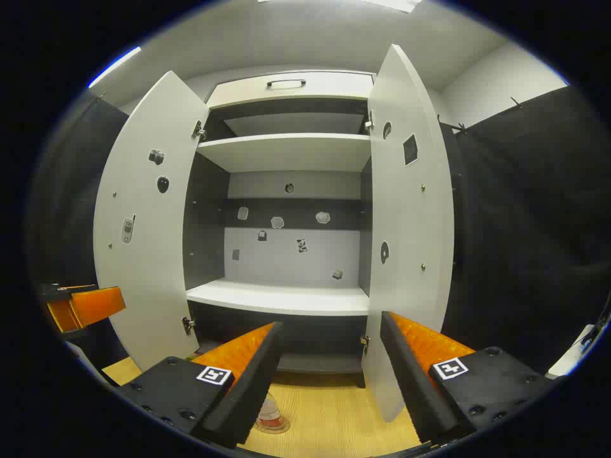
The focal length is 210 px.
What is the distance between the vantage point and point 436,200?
0.175m

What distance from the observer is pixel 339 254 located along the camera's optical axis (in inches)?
26.84

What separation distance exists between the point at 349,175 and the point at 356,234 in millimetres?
242

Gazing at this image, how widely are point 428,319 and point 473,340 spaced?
1063mm

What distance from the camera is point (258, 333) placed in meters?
0.122

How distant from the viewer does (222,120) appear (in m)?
0.547

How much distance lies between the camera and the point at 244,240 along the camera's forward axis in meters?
0.710

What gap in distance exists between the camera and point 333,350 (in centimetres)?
52.6

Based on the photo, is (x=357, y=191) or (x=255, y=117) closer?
(x=255, y=117)

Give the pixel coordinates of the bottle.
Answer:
(270,414)

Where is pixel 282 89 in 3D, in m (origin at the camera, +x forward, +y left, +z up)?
(0.450, 0.078, 0.452)

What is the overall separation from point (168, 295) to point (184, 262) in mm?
112

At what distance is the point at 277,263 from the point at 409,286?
20.62 inches

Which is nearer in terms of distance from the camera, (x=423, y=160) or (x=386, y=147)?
(x=423, y=160)

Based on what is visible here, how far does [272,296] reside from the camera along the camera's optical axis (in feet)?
1.627

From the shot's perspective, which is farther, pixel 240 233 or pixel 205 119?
pixel 240 233

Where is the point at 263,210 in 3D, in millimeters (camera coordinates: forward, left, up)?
(713, 149, 76)

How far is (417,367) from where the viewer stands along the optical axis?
0.207 feet
